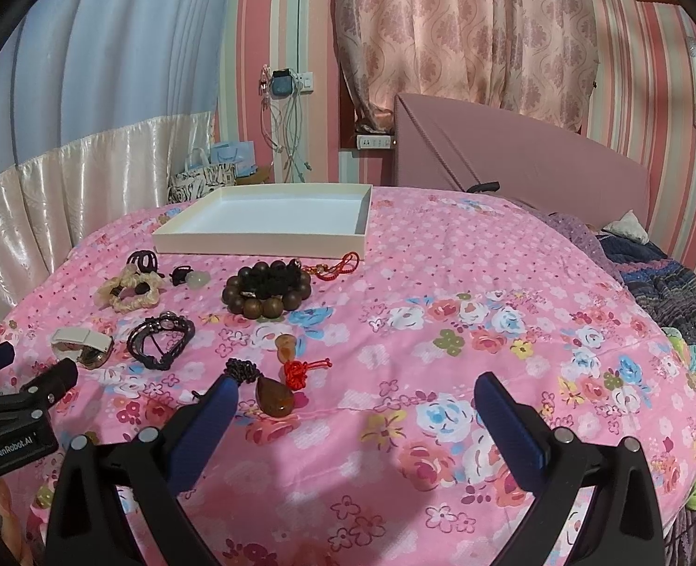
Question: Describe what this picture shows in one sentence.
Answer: Two dark gripper jaws reach over a bed where bracelets, pendants and a watch-like item lie in front of an empty white tray, with striped walls and curtains behind.

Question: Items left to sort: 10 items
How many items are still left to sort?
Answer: 10 items

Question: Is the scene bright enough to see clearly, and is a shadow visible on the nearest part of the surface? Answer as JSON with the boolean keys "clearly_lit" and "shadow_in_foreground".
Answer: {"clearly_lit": true, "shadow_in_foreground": true}

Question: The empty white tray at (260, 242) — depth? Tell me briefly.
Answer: Close to 35.4 cm.

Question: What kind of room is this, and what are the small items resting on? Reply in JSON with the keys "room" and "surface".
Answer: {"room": "bedroom", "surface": "bed with a pink floral cover"}

